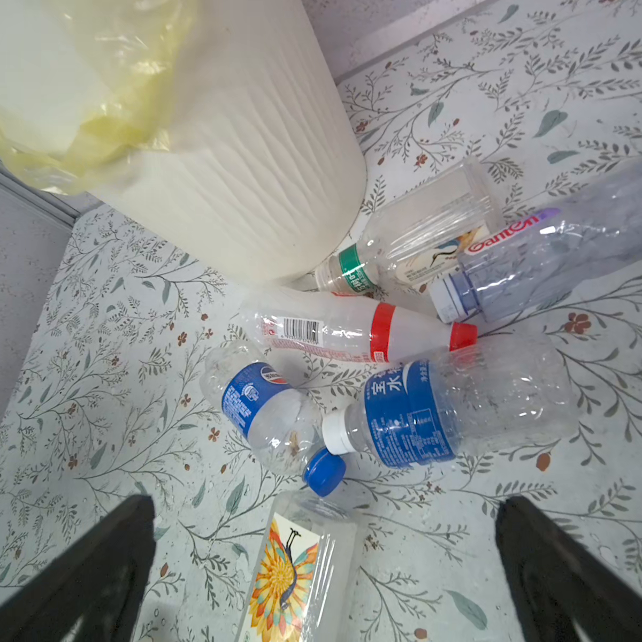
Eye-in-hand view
Considering the white label at <295, 328> and the blue cap at <327, 469>, the object farther from the gripper's fingertips is the white label.
Since the red label at <383, 313> won't move, the blue-capped bottle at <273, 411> must go to the right in the image to meet it.
Vertical direction of the red label at <383, 313> from the blue-capped bottle in the frame: up
